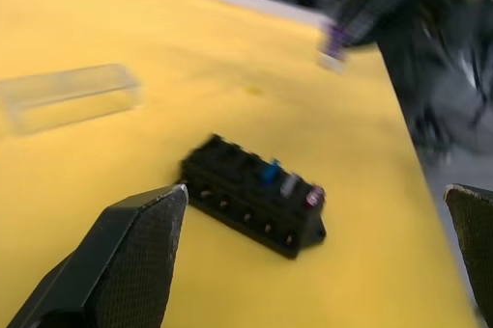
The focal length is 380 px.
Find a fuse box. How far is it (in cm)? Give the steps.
Position in the image: (254, 195)
Opposite edges: (185, 157), (325, 232)
Apparent size = √((325 − 185)² + (232 − 157)²) = 159 px
Actual size ≈ 9.8 cm
Depth = focal length × actual size ÷ apparent size = 380 × 9.8 ÷ 159 = 23.4 cm
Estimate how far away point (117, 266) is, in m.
0.063
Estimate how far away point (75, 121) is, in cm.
27.3
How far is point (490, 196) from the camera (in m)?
0.086
